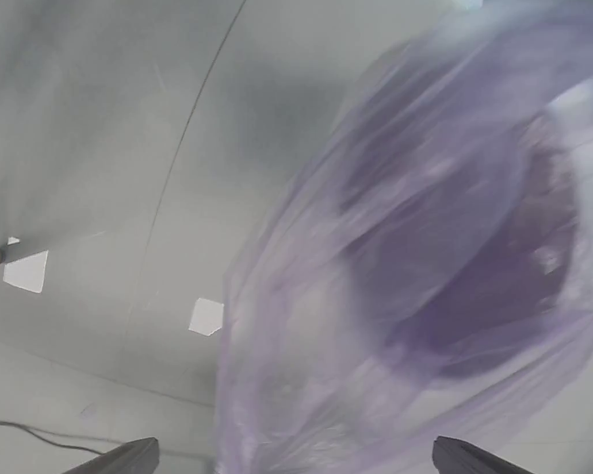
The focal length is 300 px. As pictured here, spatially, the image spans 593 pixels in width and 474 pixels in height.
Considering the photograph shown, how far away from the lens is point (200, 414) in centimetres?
35.3

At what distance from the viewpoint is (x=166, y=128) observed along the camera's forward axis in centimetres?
34.5

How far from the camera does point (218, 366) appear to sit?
1.176 ft

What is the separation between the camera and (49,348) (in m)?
0.311

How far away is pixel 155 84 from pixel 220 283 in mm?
266

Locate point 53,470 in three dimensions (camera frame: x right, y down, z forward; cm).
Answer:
(-40.9, 36.2, 29.8)

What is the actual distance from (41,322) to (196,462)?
30.5 centimetres

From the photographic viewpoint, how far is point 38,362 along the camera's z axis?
0.306 meters

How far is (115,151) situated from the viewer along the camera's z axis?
0.333 m

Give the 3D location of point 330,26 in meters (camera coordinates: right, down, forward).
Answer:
(0.048, -0.302, 0.387)

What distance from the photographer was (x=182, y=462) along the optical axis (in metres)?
0.346

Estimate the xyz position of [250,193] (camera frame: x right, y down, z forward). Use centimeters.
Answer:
(-5.6, -5.5, 37.0)

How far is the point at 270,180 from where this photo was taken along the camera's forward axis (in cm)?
37.4

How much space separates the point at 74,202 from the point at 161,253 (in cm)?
13.3

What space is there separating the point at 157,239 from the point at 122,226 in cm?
4.8

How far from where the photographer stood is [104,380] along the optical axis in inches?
12.95

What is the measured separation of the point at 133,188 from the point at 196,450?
1.237 ft

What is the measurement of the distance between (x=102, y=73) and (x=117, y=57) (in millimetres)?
28
